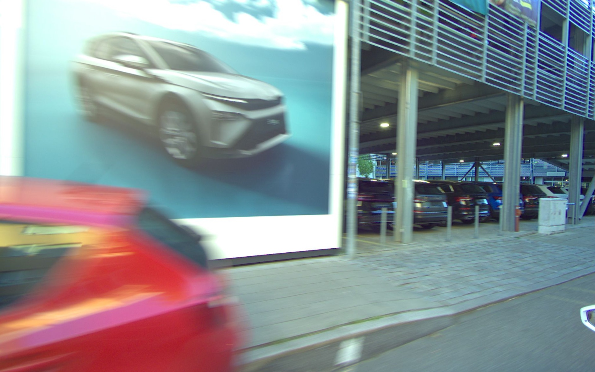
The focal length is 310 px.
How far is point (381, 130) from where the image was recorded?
22.7 metres

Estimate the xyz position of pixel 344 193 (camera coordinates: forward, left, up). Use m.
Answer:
(5.94, -0.88, -0.10)

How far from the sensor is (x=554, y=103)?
1147 cm

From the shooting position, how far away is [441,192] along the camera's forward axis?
1006cm

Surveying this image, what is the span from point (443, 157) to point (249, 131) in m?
41.3

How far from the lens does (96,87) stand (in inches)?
158

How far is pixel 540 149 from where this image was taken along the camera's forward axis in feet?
88.7

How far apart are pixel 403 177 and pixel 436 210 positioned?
278 centimetres

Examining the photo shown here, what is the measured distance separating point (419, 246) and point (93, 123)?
6.71 metres

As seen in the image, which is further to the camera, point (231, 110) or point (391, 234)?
point (391, 234)

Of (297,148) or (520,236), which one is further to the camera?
(520,236)

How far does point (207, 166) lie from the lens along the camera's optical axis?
15.7 ft

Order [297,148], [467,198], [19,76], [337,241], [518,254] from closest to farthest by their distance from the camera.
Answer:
[19,76] → [297,148] → [337,241] → [518,254] → [467,198]

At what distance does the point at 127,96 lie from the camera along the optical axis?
4.20 meters

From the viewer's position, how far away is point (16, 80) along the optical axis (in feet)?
11.9

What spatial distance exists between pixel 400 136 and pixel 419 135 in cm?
1947

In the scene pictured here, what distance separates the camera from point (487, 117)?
53.0ft

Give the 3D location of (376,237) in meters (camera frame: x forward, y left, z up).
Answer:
(8.06, -2.04, -1.26)

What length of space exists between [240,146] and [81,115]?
7.08ft

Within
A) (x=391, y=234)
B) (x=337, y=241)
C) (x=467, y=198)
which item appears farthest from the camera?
(x=467, y=198)

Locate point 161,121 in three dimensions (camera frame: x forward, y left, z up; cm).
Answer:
(444, 201, 93)

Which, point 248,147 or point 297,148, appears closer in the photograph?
point 248,147

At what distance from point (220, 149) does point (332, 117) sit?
2.26 m
